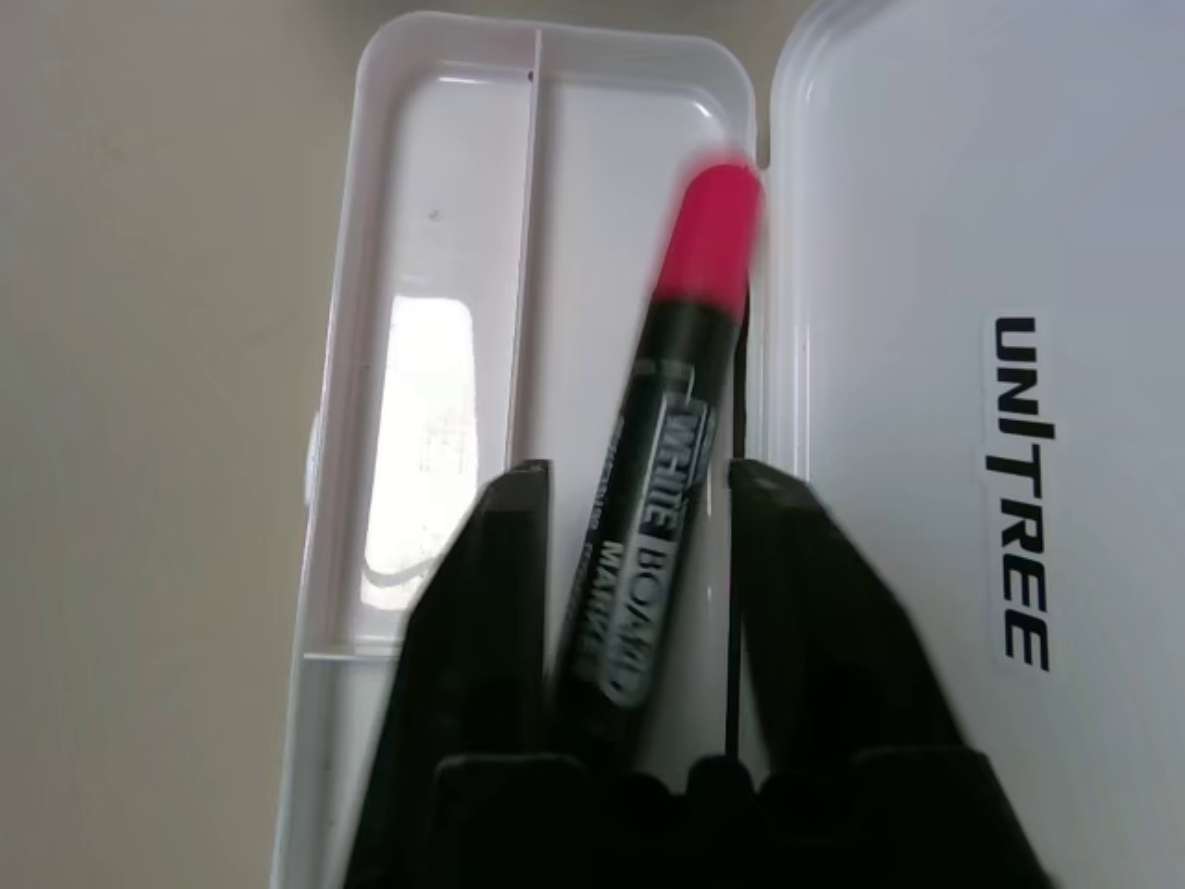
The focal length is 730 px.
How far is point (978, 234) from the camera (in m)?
0.117
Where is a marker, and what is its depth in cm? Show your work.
Pixel: (663, 430)
Edge pixels: (608, 451), (705, 475)
Apparent size = sqrt((705 - 608)^2 + (475 - 451)^2) = 100 px
Physical size: about 1.8 cm
Distance = focal length * physical size / apparent size = 730 * 1.8 / 100 = 13.1 cm
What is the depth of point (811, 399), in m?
0.144
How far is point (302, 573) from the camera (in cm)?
14.8
